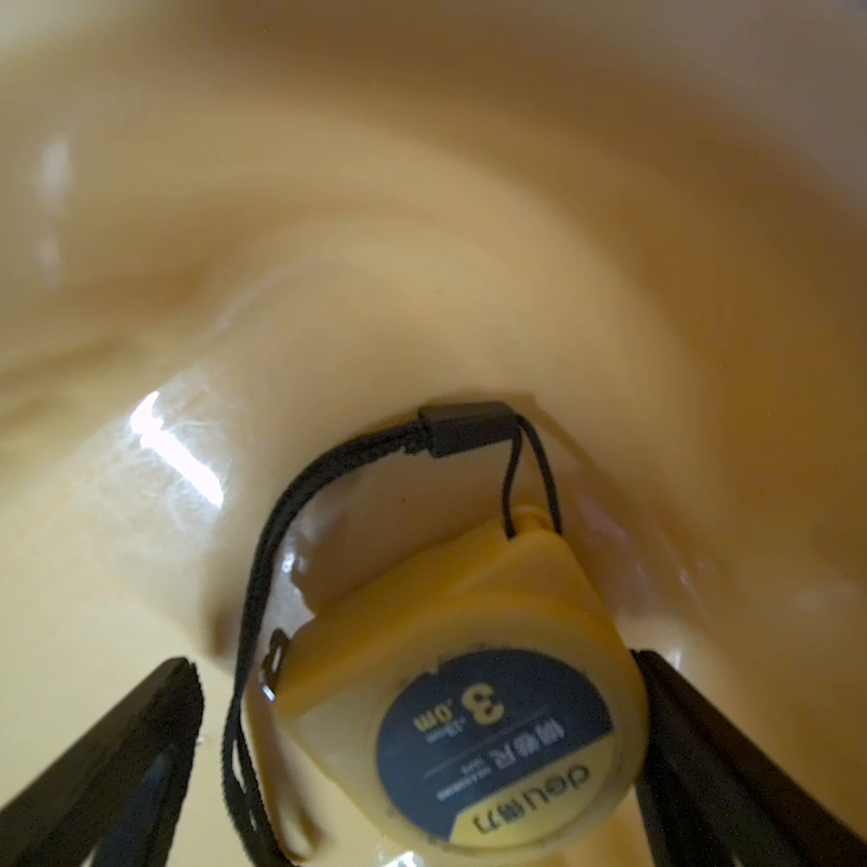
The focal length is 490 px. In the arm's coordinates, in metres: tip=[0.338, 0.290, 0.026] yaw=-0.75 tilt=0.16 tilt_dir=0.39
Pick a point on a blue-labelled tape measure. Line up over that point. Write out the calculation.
Blue-labelled tape measure: pixel (472, 712)
Where the gripper would land: (410, 698)
Offset right in the image: about 0.009 m
Offset up in the image: about 0.011 m (measured in the arm's xy plane; from this camera angle, the point appears below the landing spot)
Image right, in the arm's axes = (cos(yaw), sin(yaw)) = (cos(-0.75), sin(-0.75)) = (0.732, -0.682)
Image up, in the arm's axes = (-sin(yaw), cos(yaw)) = (0.682, 0.732)
Move = offset right * image right + offset up * image up = 0.009 * (0.732, -0.682) + 0.011 * (0.682, 0.732) = (0.014, 0.002) m
Goal = tip + move = (0.338, 0.290) + (0.014, 0.002) = (0.352, 0.292) m
Length of the move = sqrt(0.014^2 + 0.002^2) = 0.014 m
Lined up already (within 0.02 m)? 0.014 < 0.02, so yes
